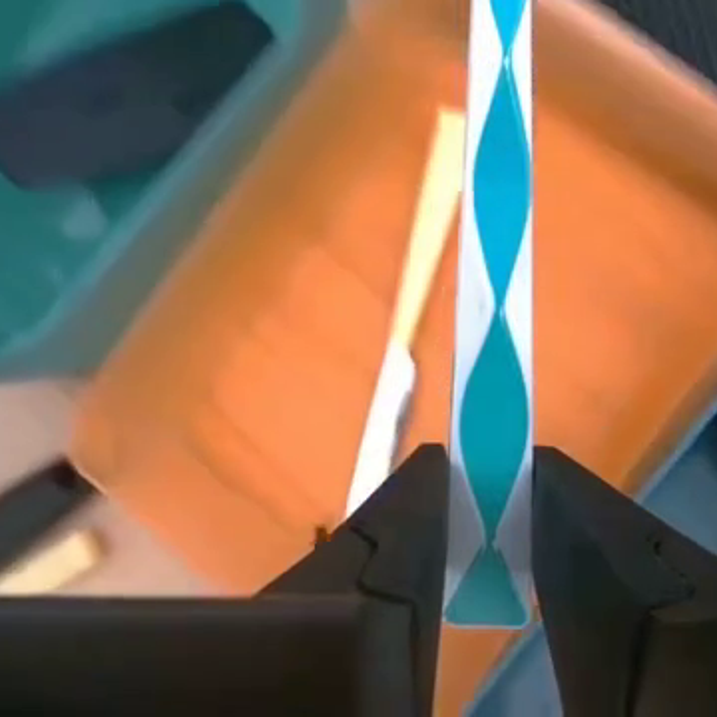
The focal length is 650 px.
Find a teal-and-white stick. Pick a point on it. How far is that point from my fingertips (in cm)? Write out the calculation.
Where the fingertips would meet: pixel (499, 473), depth: about 10.9 cm
Teal-and-white stick: pixel (492, 409), depth: about 9.7 cm
Forward = object depth - fingertip depth = 9.7 - 10.9 = -1.2 cm
Right of the fingertips: about -0.2 cm
Down from the fingertips: about -1.2 cm
Straight-line distance = sqrt(forward^2 + right^2 + down^2) = sqrt((-1.2)^2 + (-0.2)^2 + (-1.2)^2) = 1.7 cm
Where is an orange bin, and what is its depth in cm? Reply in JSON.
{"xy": [678, 196], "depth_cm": 29.0}
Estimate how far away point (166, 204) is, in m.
0.254
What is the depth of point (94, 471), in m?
0.255
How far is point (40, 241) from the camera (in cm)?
33.5
